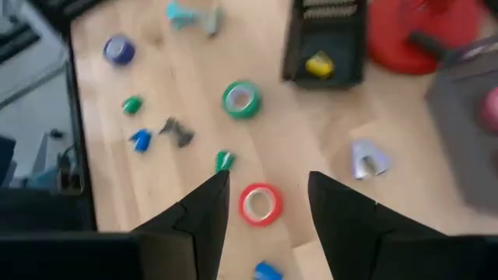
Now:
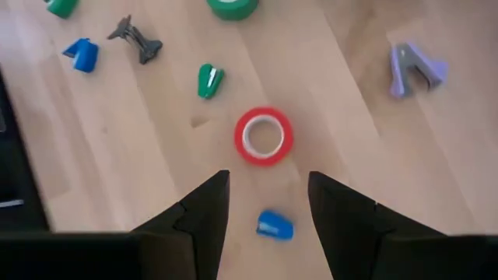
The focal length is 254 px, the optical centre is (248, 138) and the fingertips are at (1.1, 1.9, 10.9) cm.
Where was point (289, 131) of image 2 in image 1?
[278, 200]
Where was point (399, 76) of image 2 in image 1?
[356, 164]
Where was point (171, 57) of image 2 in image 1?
[199, 144]
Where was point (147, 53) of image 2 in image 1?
[183, 140]
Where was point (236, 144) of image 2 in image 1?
[240, 208]
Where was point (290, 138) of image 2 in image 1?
[280, 206]
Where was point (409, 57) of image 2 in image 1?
[365, 150]
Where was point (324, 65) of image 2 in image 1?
[305, 153]
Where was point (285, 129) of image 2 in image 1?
[276, 199]
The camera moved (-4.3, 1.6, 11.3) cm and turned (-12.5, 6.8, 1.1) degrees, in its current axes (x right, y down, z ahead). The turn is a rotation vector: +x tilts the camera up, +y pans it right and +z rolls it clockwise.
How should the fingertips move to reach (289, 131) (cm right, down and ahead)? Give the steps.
Match in image 1: (278, 200)
Lens distortion: small
Without the rotation = (278, 200) rotated by (12.5, -6.8, -1.1) degrees = (248, 143)
Parallax in x = 248 − 289 = -41 px
Pixels from centre = 248 − 248 = 0 px
Depth = (focal length × move right − pixels from centre × move ahead) / parallax = (254 × (-4.3) − 0 × 11.3) / (-41) = (-1092.2 − 0) / (-41) = -1092.2 / (-41) = 26.6 cm
Right of the camera = (x − centre x) × depth / focal length = (289 − 248) × 26.6 / 254 = 4.3 cm
Down from the camera = (y − centre y) × depth / focal length = (131 − 138) × 26.6 / 254 = -0.7 cm
From the fingertips = (right, down, depth) − fingertips = (4.3, -0.7, 26.6) − (1.1, 1.9, 10.9) = (3.2, -2.6, 15.7) cm
Between the fingers? no
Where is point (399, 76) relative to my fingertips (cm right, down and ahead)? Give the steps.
Match in image 1: (356, 164)
Lens distortion: small
Without the rotation = (356, 164) rotated by (12.5, -6.8, -1.1) degrees = (322, 107)
Parallax in x = 322 − 399 = -77 px
Pixels from centre = 322 − 248 = 74 px
Depth = (focal length × move right − pixels from centre × move ahead) / parallax = (254 × (-4.3) − 74 × 11.3) / (-77) = (-1092.2 − 836.2) / (-77) = -1928.4 / (-77) = 25.0 cm
Right of the camera ≈ 15.1 cm
Down from the camera ≈ -6.3 cm
From the fingertips = (right, down, depth) − fingertips = (15.1, -6.3, 25.0) − (1.1, 1.9, 10.9) = (14.0, -8.2, 14.1) cm
Between the fingers? no
